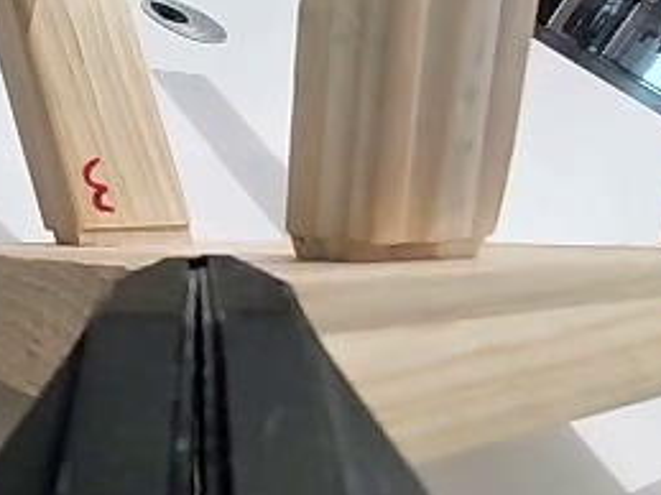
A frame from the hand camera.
estimated 3D distance, the spot at (202, 281) to the spot at (396, 88): 1.8 inches
the spot at (113, 302) observed depth: 3.1 inches
farther item, the spot at (389, 297) vs the spot at (578, 297): the spot at (578, 297)
the spot at (450, 57) range from camera: 4.5 inches
depth reading for the spot at (202, 281): 3.5 inches
est. distance the spot at (389, 297) to the spot at (465, 241): 0.8 inches
the spot at (396, 88) camera range: 4.5 inches
